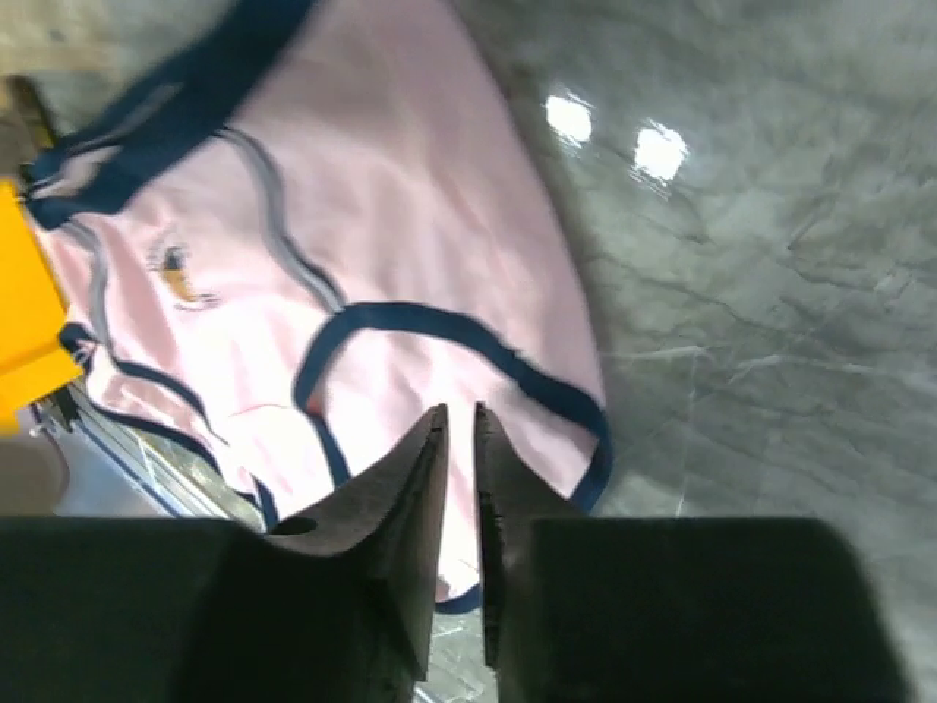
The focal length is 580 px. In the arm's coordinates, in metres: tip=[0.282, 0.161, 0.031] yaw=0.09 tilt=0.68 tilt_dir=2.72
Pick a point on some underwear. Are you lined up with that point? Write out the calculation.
Underwear: pixel (303, 242)
Where the gripper would land, going straight down: (479, 402)
Offset right in the picture: about -0.063 m
Offset up in the picture: about 0.032 m
Picture right, in the arm's axes = (cos(yaw), sin(yaw)) = (cos(0.09), sin(0.09)) = (0.996, 0.090)
Picture up, in the arm's axes = (-sin(yaw), cos(yaw)) = (-0.090, 0.996)
Move = offset right * picture right + offset up * picture up = -0.063 * (0.996, 0.090) + 0.032 * (-0.090, 0.996) = (-0.066, 0.026) m
New position = tip + move = (0.282, 0.161) + (-0.066, 0.026) = (0.216, 0.187) m
Distance to move = sqrt((-0.066)^2 + 0.026^2) = 0.071 m
Lined up (within 0.02 m)? 0.071 >= 0.02, so no
